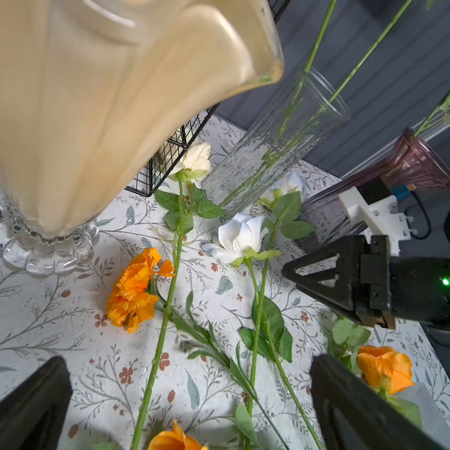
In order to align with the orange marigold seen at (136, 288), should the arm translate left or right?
Left
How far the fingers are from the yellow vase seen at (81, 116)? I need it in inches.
3.8 in
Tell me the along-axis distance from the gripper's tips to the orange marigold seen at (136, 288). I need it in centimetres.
11.4 cm
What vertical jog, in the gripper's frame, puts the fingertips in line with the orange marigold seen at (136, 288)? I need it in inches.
Down: 2.4 in
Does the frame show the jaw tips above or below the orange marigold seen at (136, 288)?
Below
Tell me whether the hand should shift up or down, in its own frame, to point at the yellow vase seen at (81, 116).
Up
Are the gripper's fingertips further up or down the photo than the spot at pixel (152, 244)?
Down
